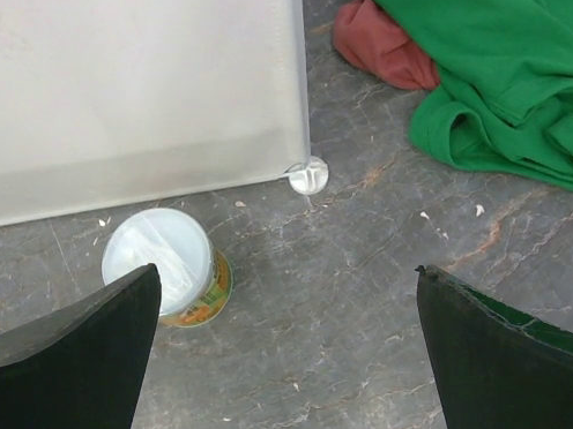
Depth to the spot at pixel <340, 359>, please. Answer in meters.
0.352 m.

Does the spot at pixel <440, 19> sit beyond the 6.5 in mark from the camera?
Yes.

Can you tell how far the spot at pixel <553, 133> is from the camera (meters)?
0.356 m.

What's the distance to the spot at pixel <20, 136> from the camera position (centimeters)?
27.9 cm.

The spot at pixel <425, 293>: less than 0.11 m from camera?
No.

